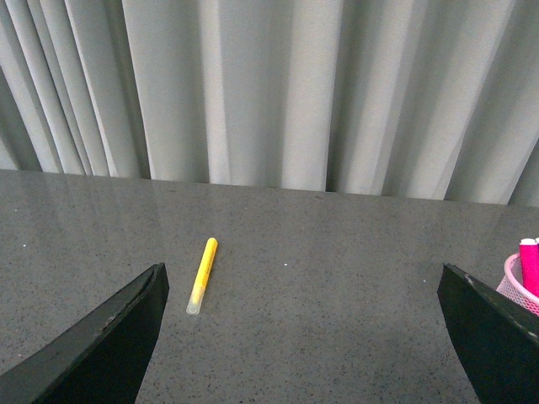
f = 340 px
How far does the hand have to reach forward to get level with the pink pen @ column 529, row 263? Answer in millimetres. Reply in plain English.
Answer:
Looking down the gripper's axis, the fingertips are behind the pink pen @ column 529, row 263 by 201 millimetres.
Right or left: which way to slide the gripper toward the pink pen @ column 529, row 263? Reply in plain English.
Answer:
To bring the tool in line with the pink pen @ column 529, row 263, nudge it right.
